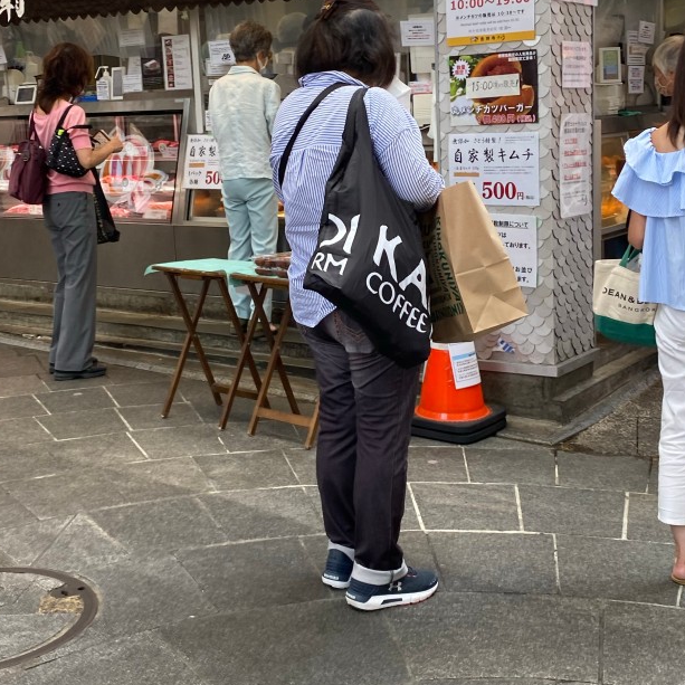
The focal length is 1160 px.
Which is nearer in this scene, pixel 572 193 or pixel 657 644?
pixel 657 644

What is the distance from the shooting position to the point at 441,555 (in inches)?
172

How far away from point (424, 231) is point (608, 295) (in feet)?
3.14

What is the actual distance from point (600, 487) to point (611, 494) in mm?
92

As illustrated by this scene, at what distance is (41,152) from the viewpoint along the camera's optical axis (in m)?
6.86

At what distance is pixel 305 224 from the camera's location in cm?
375

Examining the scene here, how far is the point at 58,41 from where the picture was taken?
8.86m

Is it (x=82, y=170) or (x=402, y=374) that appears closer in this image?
(x=402, y=374)

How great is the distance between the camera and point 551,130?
5.70 meters

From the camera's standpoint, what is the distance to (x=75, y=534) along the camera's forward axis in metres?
4.71

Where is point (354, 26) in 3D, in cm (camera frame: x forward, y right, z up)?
(372, 4, 103)

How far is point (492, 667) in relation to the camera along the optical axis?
3514 millimetres

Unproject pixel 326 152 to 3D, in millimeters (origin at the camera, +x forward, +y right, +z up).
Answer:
(3620, -49, 599)

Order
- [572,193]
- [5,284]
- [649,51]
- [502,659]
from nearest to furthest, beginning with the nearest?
[502,659] < [572,193] < [649,51] < [5,284]

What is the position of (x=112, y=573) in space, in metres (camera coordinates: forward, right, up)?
(4.32, -0.85, -0.86)

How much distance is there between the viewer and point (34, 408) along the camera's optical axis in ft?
21.7

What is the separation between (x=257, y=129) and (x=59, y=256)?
146 centimetres

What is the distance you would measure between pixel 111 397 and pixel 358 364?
11.1ft

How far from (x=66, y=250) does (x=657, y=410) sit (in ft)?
11.9

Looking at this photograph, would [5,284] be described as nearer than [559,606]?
No

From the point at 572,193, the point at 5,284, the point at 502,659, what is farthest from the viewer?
the point at 5,284

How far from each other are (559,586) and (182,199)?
487 centimetres

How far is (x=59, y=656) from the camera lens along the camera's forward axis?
3.69 metres
